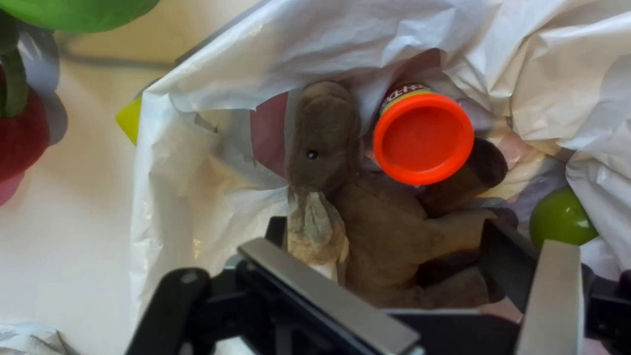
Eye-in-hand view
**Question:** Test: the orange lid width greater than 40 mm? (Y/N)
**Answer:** Y.

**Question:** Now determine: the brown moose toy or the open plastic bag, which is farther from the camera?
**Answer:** My answer is the brown moose toy.

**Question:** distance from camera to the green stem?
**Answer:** 203 mm or so.

